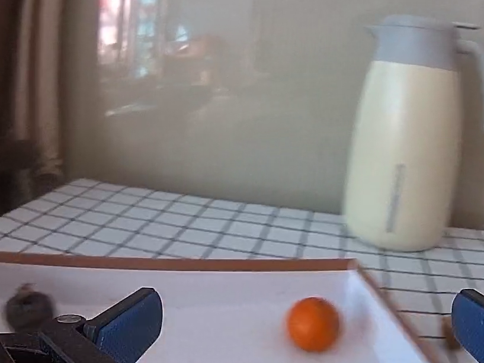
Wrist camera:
The estimated width of the smooth orange fruit at 313,323 is 3.9 cm.
From the lens, the smooth orange fruit at 313,323 is about 30.7 cm away.
By my estimate, the white tray is 30.1 cm from the camera.
The actual distance between the smooth orange fruit at 313,323 and the white tray at 224,355 is close to 6.9 cm.
